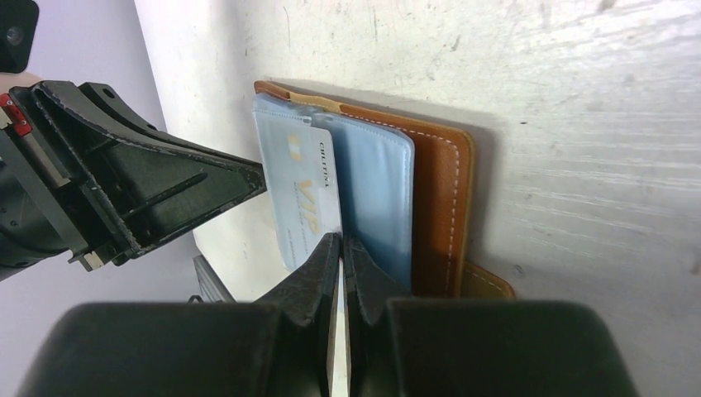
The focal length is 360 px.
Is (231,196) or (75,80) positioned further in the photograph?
(75,80)

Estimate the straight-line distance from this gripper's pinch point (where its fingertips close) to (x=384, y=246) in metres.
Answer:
0.025

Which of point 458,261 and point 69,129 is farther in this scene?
point 69,129

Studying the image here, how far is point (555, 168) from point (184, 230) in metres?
0.191

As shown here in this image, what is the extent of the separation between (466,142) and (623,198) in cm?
3.8

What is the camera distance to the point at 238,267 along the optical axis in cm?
41.4

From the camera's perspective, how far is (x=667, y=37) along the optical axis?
6.2 centimetres

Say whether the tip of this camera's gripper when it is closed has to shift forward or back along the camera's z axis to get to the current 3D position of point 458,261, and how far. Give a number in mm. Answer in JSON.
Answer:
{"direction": "back", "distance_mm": 36}

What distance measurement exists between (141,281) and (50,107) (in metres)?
0.625

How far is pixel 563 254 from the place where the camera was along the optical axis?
0.286 feet

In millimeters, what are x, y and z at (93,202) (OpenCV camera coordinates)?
(-135, 2, 189)

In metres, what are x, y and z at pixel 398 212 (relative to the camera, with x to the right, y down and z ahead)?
(0.017, 0.005, 0.120)

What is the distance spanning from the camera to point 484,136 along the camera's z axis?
0.098 metres

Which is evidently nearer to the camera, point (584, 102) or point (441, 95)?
point (584, 102)

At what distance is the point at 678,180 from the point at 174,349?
3.36 inches

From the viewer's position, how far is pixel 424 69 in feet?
0.359

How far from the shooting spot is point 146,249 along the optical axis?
199 mm

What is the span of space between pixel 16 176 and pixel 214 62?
0.162m

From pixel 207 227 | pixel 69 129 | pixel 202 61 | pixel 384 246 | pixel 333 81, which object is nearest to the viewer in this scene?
pixel 384 246

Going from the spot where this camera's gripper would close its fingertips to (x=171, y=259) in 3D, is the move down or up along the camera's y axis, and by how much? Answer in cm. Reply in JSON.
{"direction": "down", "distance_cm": 10.7}

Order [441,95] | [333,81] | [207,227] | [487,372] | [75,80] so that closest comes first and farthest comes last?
[487,372]
[441,95]
[333,81]
[207,227]
[75,80]

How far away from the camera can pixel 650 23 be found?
0.208ft

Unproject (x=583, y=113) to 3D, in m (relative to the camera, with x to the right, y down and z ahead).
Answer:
(0.050, -0.018, 0.076)

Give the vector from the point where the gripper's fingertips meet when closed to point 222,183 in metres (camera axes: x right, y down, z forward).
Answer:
(-0.069, -0.027, 0.059)

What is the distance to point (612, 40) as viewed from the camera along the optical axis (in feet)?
0.224

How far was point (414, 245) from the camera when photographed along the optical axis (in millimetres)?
128

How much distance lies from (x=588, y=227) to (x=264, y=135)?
0.150 metres
